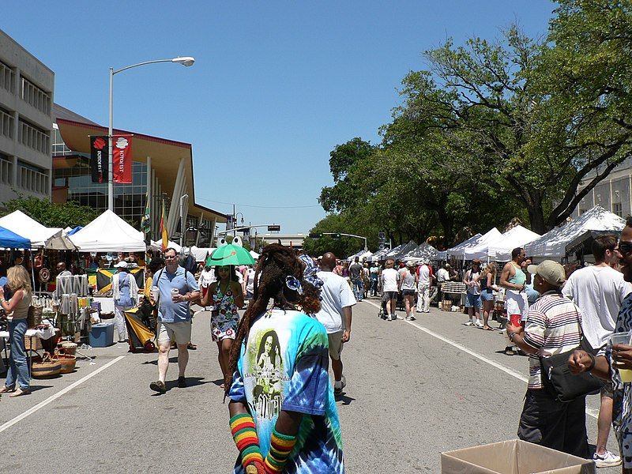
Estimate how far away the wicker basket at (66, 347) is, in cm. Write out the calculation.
Opposite edges: (57, 348), (76, 348)
Actual span ≈ 32.1 cm
Apparent span = 76 - 57 = 19 px
Focal length ≈ 680 px
Depth = focal length × actual span / apparent span = 680 × 32.1 / 19 = 1148.8 cm
